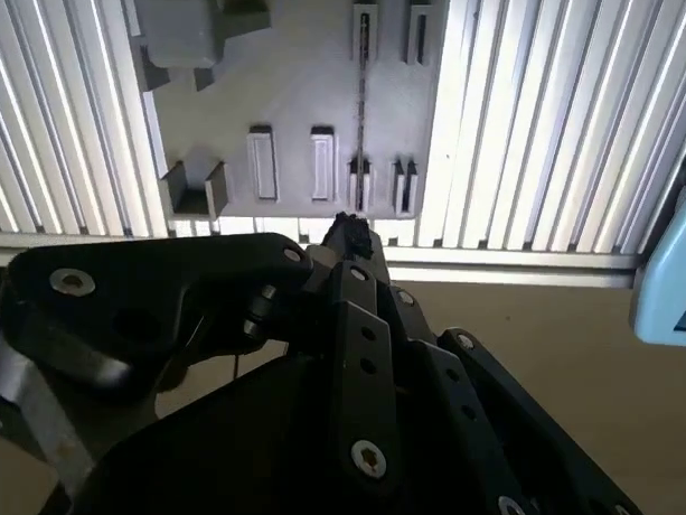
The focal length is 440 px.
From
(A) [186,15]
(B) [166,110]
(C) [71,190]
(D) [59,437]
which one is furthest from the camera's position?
(C) [71,190]

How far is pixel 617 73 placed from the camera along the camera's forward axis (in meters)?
0.32

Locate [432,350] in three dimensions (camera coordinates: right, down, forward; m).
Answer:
(0.020, 0.021, 0.097)

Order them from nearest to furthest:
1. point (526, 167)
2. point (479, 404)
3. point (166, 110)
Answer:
point (479, 404) → point (166, 110) → point (526, 167)

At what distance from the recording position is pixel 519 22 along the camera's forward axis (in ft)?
0.99

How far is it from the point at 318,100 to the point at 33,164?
0.805 ft

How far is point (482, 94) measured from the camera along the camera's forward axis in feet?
1.07

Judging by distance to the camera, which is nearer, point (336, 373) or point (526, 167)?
point (336, 373)

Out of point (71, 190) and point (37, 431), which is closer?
point (37, 431)

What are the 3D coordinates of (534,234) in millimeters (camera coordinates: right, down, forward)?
(167, -20, 385)

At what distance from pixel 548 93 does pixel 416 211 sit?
0.13 meters

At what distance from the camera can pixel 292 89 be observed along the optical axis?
32.0 cm

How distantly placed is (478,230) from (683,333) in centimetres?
19.9

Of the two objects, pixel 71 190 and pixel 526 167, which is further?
pixel 71 190

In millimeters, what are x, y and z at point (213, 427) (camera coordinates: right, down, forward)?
(-19, 25, 65)

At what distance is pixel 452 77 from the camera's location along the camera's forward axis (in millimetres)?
321

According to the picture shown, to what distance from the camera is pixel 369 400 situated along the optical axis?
2.92 inches

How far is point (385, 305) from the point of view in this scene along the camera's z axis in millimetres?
121

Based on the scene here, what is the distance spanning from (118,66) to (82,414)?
1.091 ft

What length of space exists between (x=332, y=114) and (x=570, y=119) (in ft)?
0.59

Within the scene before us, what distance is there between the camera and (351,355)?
0.271 ft

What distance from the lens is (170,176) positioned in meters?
0.33

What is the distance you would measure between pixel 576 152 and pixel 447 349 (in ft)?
0.99
